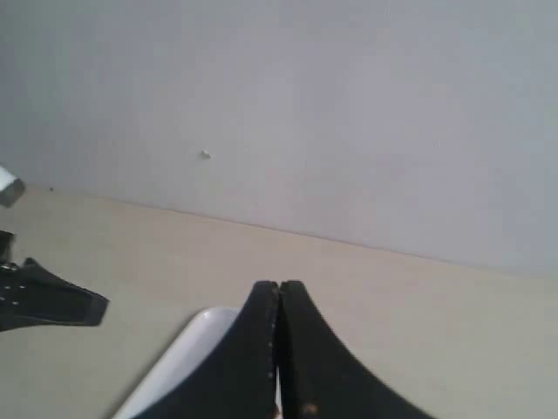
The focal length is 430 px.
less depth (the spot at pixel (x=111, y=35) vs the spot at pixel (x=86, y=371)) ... spot at pixel (x=86, y=371)
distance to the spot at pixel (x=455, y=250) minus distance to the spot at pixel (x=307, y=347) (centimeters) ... 54.7
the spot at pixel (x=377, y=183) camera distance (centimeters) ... 63.0
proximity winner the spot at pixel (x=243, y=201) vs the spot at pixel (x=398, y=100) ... spot at pixel (x=398, y=100)
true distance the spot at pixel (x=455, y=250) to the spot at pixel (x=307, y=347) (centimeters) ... 60.5
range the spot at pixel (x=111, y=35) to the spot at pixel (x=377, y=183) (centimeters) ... 49.1
